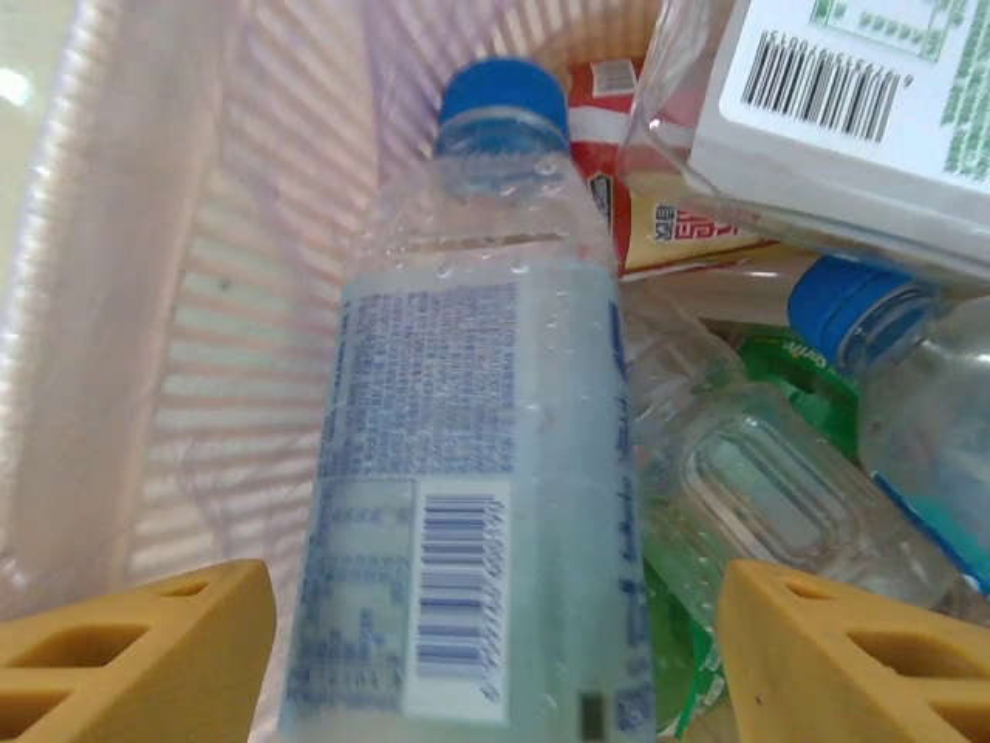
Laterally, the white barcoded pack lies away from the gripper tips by 6.9 centimetres to the right.
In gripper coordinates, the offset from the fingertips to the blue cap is 0.1 centimetres to the right, 6.7 centimetres up and 8.2 centimetres forward.
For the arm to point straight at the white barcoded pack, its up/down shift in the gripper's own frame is 6.7 centimetres up.
